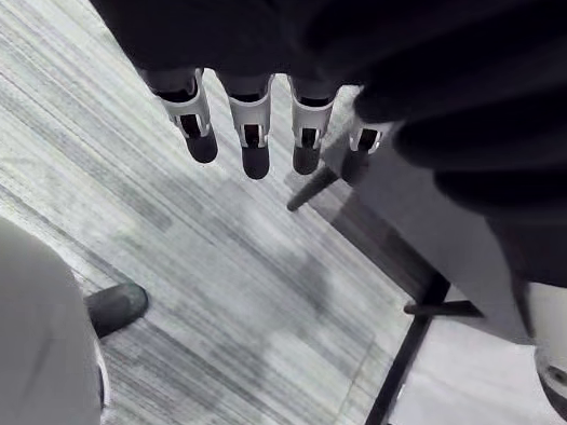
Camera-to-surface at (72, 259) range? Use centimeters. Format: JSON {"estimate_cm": 57}
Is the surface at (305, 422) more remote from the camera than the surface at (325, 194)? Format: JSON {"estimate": false}
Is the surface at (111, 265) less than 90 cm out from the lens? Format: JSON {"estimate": true}
